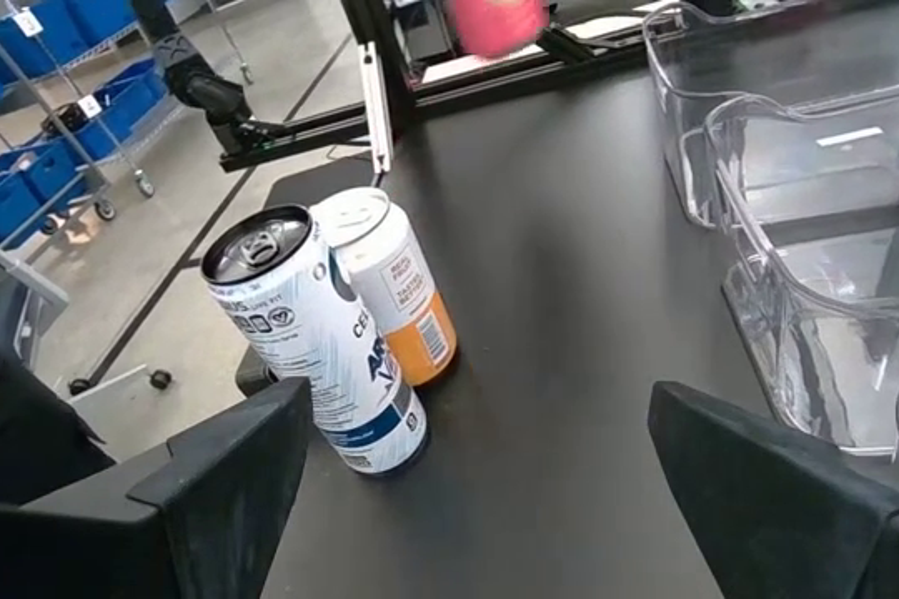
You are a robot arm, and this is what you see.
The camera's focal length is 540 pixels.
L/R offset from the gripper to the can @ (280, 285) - 7.6 cm to the left.
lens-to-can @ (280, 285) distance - 23.1 cm.
